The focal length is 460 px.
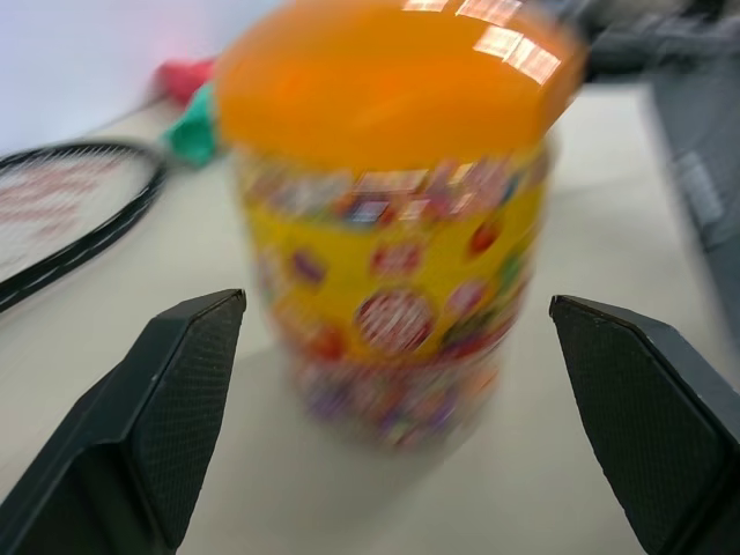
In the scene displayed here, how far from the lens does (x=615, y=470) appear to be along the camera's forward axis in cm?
7.7

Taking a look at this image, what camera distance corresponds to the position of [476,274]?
0.415 ft

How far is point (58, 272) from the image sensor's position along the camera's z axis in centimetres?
28.7

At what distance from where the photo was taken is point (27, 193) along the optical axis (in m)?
0.40

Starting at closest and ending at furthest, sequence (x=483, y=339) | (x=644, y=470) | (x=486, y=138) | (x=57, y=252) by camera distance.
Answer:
(x=644, y=470) → (x=486, y=138) → (x=483, y=339) → (x=57, y=252)

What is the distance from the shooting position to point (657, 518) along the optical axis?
67mm

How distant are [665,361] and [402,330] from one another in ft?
0.25

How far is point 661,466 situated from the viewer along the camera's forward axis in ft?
0.22

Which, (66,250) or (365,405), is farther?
(66,250)

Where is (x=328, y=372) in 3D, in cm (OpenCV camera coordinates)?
(-1.4, 3.2, 15.8)

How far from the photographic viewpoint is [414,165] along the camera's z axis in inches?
4.13

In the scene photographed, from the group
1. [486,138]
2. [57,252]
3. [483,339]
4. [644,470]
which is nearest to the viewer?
[644,470]

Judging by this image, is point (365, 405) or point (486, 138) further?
point (365, 405)

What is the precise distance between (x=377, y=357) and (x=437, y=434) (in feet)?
0.18

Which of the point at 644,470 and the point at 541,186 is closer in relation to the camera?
the point at 644,470

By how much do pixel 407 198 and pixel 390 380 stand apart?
0.223ft

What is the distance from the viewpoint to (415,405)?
0.16m

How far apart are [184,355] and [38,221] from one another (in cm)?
37.0

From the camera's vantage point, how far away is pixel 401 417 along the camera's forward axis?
168mm

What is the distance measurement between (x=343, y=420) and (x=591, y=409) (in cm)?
10.8

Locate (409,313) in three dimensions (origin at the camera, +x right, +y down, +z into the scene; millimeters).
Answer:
(12, 10, 130)

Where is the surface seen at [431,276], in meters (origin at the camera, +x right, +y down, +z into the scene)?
(0.017, 0.000, 0.123)

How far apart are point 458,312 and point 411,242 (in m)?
0.03
